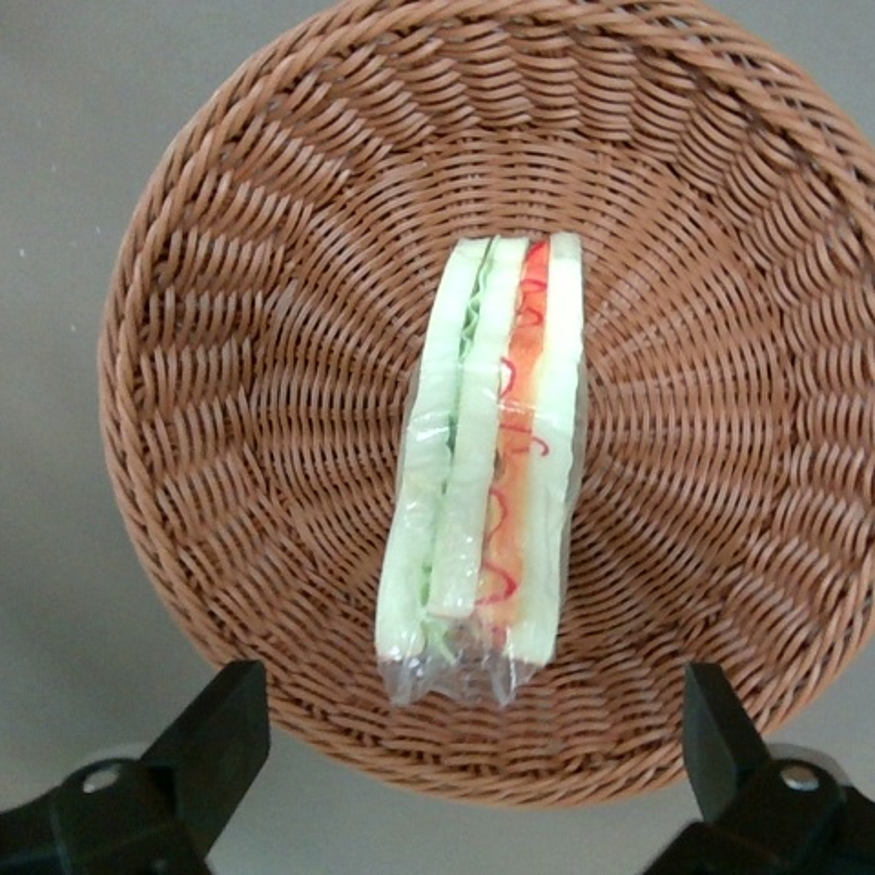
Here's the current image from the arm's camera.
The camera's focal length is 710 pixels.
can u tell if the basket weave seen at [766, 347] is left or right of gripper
right
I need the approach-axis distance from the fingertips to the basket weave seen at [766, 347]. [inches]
4.7 in
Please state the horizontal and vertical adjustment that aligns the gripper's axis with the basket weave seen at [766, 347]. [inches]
right: 4.0 in, then up: 2.8 in
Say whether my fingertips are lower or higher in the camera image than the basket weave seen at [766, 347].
lower
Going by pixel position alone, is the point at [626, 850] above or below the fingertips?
below
